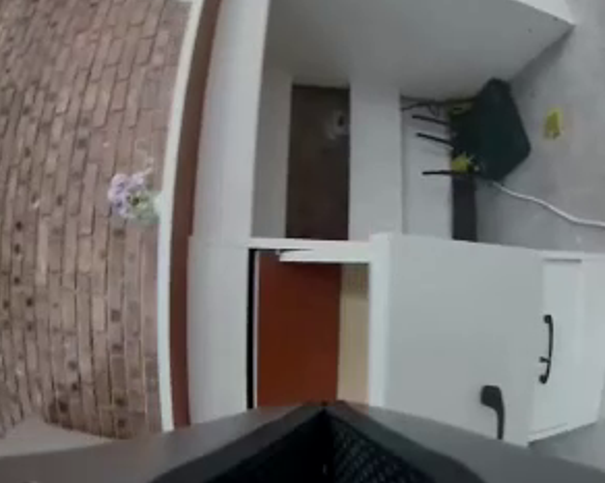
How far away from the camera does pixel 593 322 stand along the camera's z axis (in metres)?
0.420

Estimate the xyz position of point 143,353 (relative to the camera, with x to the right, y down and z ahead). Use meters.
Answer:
(-0.507, 0.350, 0.919)

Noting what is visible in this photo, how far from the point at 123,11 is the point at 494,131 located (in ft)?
4.599

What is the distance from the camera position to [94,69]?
98.3cm

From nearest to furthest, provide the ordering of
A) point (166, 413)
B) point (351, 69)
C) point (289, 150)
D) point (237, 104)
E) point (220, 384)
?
point (166, 413)
point (220, 384)
point (237, 104)
point (351, 69)
point (289, 150)

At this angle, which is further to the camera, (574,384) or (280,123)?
(280,123)

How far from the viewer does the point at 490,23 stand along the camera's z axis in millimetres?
545

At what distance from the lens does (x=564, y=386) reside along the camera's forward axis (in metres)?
0.409

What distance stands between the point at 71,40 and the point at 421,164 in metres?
1.407

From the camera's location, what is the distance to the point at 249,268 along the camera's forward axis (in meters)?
0.408

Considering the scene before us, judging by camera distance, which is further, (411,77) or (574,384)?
(411,77)

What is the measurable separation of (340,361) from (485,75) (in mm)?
844

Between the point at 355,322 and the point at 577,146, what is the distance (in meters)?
0.613

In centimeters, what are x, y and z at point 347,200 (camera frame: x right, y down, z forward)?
(13.5, -12.8, 95.0)

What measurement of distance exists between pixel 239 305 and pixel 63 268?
0.895 m

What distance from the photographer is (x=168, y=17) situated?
101.0 cm

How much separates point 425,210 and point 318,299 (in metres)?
0.604

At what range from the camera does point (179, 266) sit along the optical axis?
37.3cm

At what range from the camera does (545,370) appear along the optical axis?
40.5 centimetres

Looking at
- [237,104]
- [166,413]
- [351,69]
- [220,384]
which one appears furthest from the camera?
[351,69]

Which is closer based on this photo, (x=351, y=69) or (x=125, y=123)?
(x=351, y=69)

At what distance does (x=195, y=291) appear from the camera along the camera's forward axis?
39.8cm

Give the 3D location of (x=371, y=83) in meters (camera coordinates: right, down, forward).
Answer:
(0.202, -0.475, 0.875)
